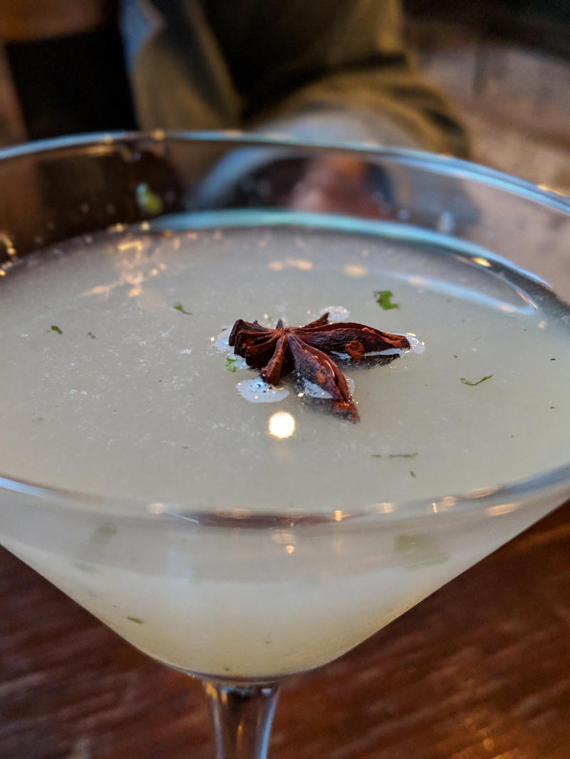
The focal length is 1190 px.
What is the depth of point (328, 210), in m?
0.229
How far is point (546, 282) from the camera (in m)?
0.201
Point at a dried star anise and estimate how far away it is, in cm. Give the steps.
Pixel: (314, 353)
Edge pixels: (230, 344), (408, 347)
Size in the image = sqrt((408 - 230)^2 + (347 - 344)^2) = 178 px
Physical size ≈ 2.6 cm
Distance = focal length * physical size / size in the image = 1190 * 2.6 / 178 = 17.4 cm
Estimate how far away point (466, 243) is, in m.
0.219
